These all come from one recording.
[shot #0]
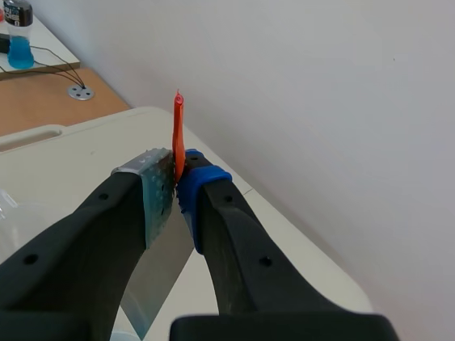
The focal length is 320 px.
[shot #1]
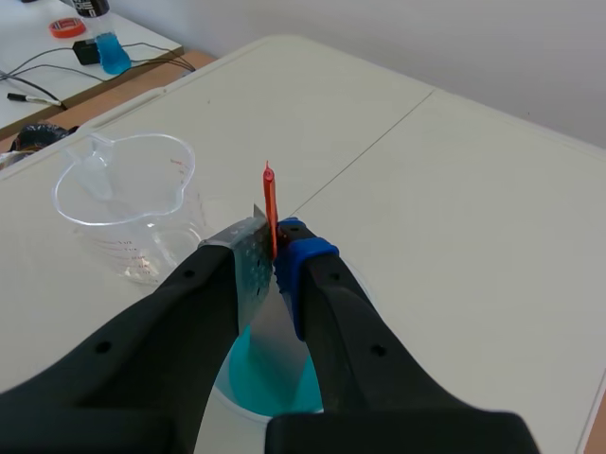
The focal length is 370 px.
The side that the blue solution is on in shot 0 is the left.
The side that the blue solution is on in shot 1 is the left.
